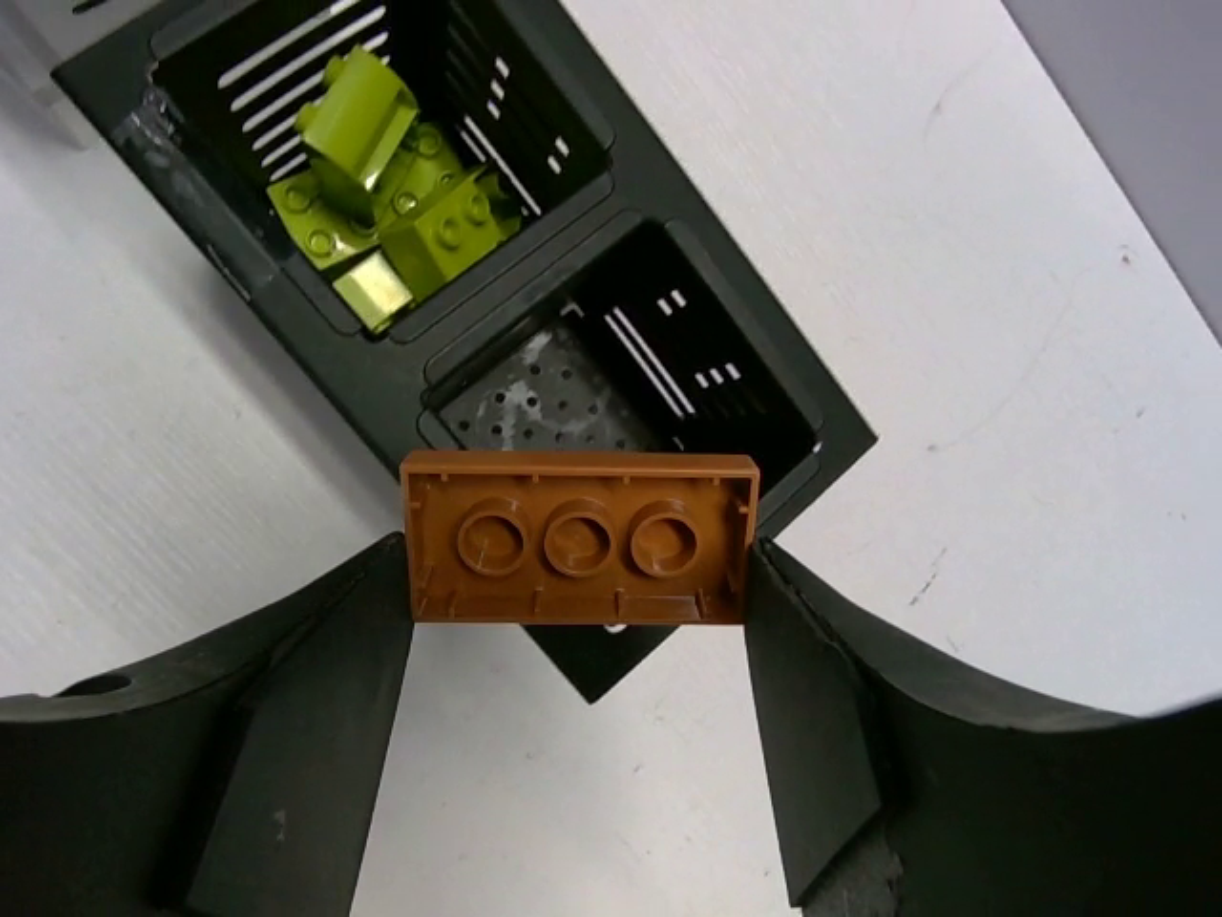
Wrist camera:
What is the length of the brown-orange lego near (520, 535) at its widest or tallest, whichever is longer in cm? About 6.3cm
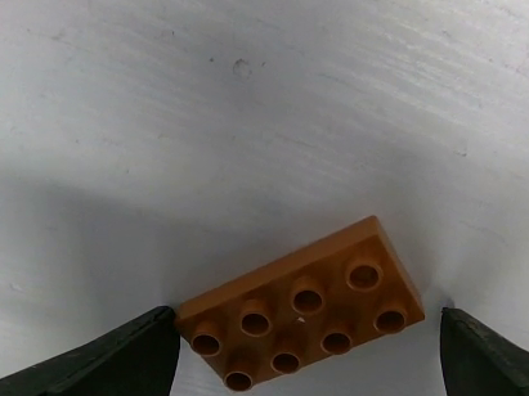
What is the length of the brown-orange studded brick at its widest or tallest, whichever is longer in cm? About 6.1cm
